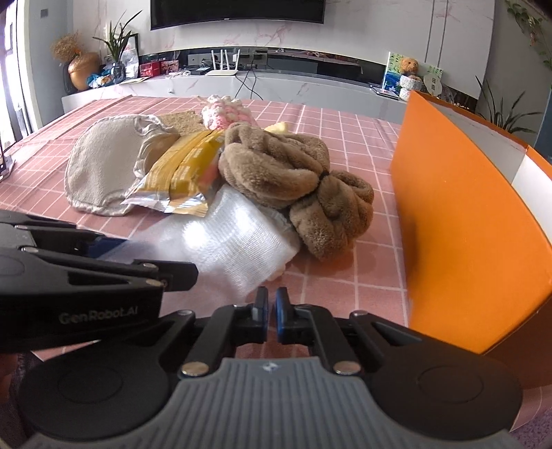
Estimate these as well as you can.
**Find any plush and give the pixel.**
[293, 180]

**Can you see the bag? True or false?**
true

**Please compute the straight-line distance between pixel [151, 63] and pixel [97, 69]. Reply in plain English.**
The segment joining pixel [151, 63] and pixel [97, 69] has a length of 25.1 in.

